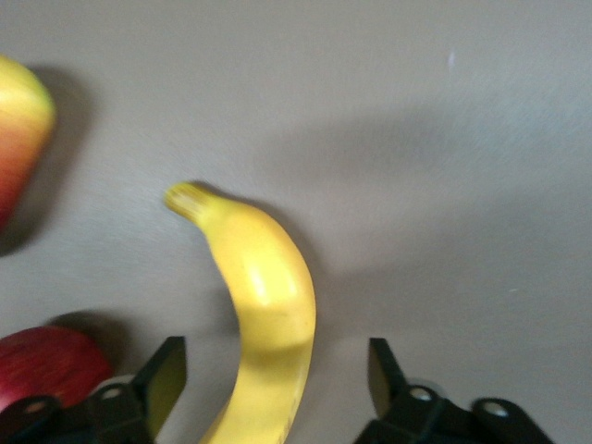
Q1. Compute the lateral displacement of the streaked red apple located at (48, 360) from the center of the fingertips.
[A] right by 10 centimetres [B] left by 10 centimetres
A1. [B] left by 10 centimetres

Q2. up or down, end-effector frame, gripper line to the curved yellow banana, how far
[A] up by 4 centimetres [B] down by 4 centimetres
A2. [A] up by 4 centimetres

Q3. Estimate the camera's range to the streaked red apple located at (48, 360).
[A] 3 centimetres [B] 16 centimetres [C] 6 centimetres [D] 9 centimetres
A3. [B] 16 centimetres

